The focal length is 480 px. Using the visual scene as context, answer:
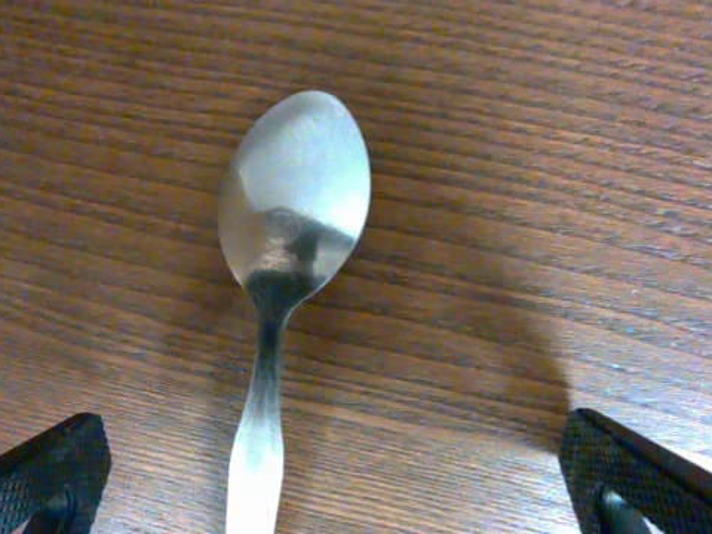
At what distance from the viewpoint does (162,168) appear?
101 mm

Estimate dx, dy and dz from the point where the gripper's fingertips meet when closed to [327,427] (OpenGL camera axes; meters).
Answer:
(-0.002, -0.001, -0.010)

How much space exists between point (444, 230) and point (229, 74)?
0.054m

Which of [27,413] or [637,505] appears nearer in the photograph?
[637,505]

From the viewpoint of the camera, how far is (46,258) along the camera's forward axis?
0.107 m

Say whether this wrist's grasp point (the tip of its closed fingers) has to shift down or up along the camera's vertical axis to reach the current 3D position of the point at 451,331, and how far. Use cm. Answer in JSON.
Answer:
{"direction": "up", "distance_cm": 2.1}

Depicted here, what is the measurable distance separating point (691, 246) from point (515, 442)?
5.1cm

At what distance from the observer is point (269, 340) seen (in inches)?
3.51

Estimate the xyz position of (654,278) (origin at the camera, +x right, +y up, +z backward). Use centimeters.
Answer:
(5.8, -0.2, -9.4)

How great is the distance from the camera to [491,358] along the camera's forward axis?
10.0 centimetres

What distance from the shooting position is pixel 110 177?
10.3 cm

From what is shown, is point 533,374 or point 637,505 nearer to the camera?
point 637,505

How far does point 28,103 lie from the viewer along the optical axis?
0.335 feet

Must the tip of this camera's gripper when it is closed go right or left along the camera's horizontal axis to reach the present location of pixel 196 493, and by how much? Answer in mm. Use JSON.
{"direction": "left", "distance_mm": 33}

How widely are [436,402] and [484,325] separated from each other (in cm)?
1.9

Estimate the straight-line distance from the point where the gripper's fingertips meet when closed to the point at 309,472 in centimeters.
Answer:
1.8

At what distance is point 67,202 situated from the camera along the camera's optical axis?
0.104m

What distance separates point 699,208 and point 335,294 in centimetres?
7.1

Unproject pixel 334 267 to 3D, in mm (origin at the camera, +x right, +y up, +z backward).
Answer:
(-4, 0, -88)

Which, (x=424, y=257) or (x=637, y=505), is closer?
(x=637, y=505)

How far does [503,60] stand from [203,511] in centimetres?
11.7

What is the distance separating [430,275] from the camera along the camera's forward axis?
0.099 m

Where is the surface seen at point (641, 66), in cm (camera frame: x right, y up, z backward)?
(5.2, 3.7, -9.0)

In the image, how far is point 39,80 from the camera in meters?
0.101

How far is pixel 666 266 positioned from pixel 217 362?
9.4 centimetres
